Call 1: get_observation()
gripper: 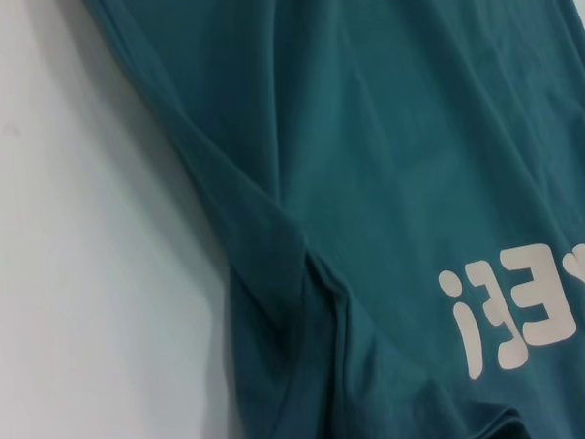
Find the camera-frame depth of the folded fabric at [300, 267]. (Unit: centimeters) Approximately 20.4 cm
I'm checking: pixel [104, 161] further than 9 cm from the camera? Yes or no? Yes
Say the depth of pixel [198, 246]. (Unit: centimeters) Approximately 21.1 cm
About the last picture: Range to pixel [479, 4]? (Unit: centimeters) Approximately 42.2 cm
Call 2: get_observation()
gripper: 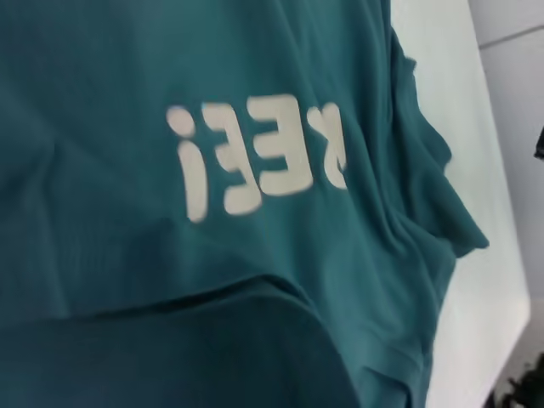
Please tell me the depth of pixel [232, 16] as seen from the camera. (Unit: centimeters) Approximately 27.3 cm
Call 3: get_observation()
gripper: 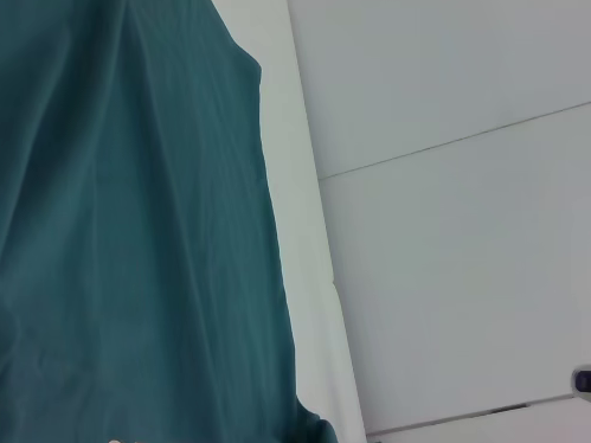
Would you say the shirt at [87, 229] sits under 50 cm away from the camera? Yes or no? Yes
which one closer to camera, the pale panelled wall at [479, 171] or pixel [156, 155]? Pixel [156, 155]
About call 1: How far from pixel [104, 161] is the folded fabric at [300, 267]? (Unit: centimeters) Approximately 7.6 cm
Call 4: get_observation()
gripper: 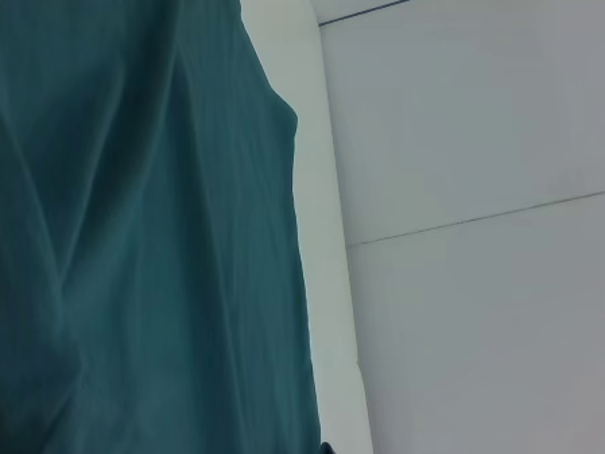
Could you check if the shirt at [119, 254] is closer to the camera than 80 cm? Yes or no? Yes
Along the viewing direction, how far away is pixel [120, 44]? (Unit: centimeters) Approximately 40.7 cm
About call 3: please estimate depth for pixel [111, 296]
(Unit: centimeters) Approximately 35.0 cm
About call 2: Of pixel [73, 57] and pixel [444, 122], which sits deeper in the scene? Pixel [444, 122]
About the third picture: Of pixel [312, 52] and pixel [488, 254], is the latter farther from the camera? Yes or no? No
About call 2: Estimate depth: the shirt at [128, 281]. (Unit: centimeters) Approximately 19.0 cm
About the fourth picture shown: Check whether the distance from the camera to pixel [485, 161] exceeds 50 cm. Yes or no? Yes
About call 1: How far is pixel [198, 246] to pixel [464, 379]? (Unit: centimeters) Approximately 13.7 cm
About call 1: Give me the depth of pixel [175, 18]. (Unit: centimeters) Approximately 23.8 cm
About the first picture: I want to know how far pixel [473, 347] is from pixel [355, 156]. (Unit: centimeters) Approximately 10.4 cm
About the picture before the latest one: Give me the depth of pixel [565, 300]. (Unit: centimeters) Approximately 93.3 cm
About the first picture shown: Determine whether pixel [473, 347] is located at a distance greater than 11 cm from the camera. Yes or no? Yes
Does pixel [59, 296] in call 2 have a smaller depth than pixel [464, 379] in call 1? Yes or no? Yes
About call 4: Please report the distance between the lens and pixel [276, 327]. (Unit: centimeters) Approximately 61.1 cm
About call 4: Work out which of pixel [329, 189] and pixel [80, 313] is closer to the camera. Pixel [80, 313]
